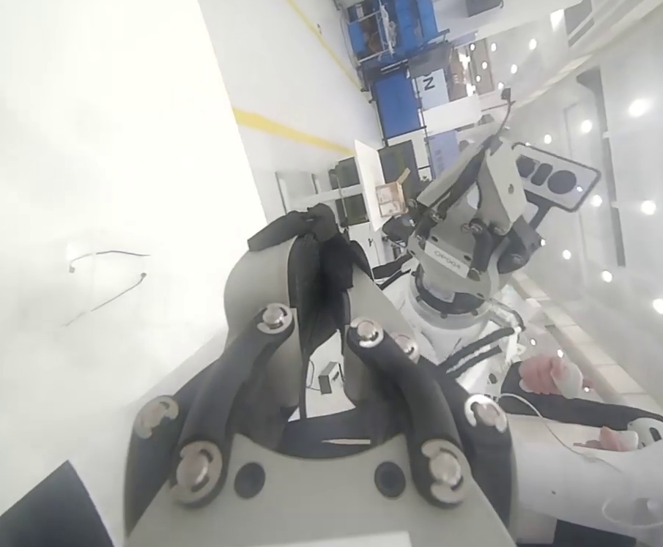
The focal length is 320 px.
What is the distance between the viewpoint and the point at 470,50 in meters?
6.005

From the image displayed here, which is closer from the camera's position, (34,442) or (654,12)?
(34,442)

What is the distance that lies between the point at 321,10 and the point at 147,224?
5158mm

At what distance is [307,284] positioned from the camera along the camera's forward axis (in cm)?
11.8

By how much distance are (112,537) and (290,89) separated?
3.034 m

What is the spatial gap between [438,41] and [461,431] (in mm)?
6894

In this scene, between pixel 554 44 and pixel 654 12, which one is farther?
pixel 554 44

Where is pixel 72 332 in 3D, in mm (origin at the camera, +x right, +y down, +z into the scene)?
(-244, 54, 311)

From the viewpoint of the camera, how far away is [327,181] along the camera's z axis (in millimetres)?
3260

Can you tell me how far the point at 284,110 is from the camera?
2.612 meters

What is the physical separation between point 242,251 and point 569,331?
6825 mm

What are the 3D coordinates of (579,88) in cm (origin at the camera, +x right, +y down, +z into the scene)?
(417.6, -315.1, 529.9)

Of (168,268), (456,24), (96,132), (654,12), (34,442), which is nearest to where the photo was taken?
(34,442)

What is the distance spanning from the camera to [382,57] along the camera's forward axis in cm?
555.7

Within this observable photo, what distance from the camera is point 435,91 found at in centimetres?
603.8

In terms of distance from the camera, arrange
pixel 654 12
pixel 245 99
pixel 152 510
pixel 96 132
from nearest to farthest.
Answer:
pixel 152 510, pixel 96 132, pixel 245 99, pixel 654 12

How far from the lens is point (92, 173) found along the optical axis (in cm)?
34.4

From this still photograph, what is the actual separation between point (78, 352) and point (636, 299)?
21.800 feet

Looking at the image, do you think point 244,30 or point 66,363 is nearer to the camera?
point 66,363

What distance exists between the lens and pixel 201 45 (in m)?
0.548

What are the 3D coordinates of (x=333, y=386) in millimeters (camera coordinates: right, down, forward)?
(14, 799, 2441)

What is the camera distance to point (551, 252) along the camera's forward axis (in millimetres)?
6330

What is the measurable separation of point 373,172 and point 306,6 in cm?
277.7
